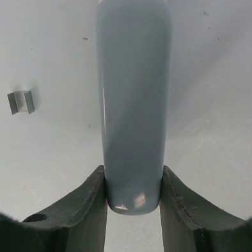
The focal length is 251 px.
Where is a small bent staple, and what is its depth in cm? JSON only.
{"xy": [21, 102], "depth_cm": 17.4}
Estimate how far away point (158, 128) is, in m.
0.111
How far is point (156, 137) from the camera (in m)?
0.113
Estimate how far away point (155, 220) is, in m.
0.195
